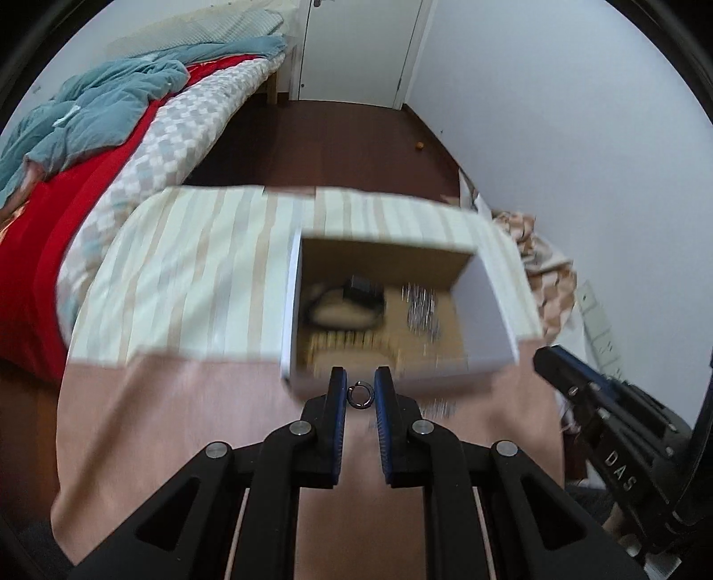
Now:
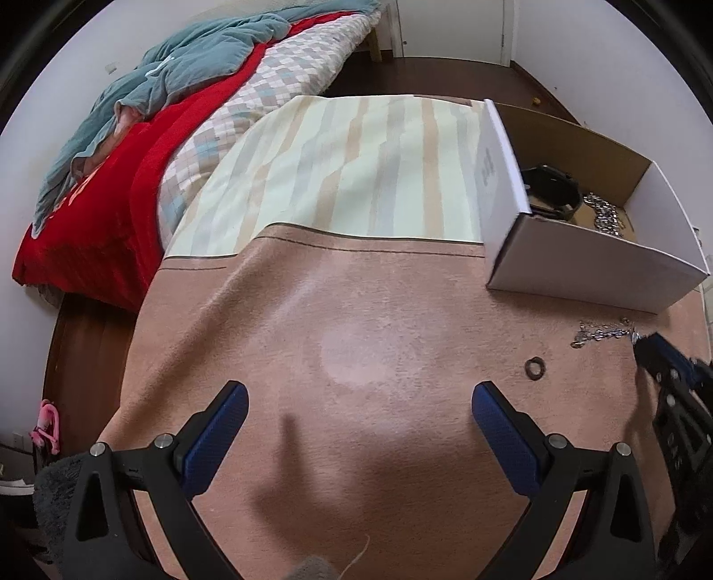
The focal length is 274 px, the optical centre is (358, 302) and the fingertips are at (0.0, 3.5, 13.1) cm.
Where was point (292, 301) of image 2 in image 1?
[161, 407]
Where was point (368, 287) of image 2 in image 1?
[208, 395]
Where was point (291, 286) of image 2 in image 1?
[159, 396]
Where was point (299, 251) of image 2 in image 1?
[161, 369]
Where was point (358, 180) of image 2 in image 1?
[198, 306]
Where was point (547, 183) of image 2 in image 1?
[356, 293]
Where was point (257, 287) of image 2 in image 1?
[137, 397]
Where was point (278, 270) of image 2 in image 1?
[149, 385]
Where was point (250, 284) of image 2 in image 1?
[132, 396]
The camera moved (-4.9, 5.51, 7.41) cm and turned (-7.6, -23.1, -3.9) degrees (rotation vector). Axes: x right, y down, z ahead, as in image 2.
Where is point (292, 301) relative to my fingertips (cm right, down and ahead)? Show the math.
Match in image 1: (161, 407)
Lens distortion: too large to triangulate
Depth ≈ 17.0 cm
Right of the camera = (x − centre x) × depth ÷ focal length = (292 − 358) × 17.0 ÷ 274 = -4.1 cm
Down from the camera = (y − centre y) × depth ÷ focal length = (301 − 302) × 17.0 ÷ 274 = -0.1 cm
From the fingertips = (right, down, depth) − fingertips = (-4.1, -0.1, 17.0) − (0.0, 3.5, 13.1) = (-4.1, -3.6, 3.9) cm
If I closed now, would that point be between the fingertips? no
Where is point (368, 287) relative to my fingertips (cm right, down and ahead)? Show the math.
Match in image 1: (208, 395)
Lens distortion: too large to triangulate
Depth ≈ 17.0 cm
Right of the camera = (x − centre x) × depth ÷ focal length = (368 − 358) × 17.0 ÷ 274 = 0.6 cm
Down from the camera = (y − centre y) × depth ÷ focal length = (287 − 302) × 17.0 ÷ 274 = -0.9 cm
From the fingertips = (right, down, depth) − fingertips = (0.6, -0.9, 17.0) − (0.0, 3.5, 13.1) = (0.6, -4.4, 3.9) cm
If I closed now, would that point be between the fingertips? no
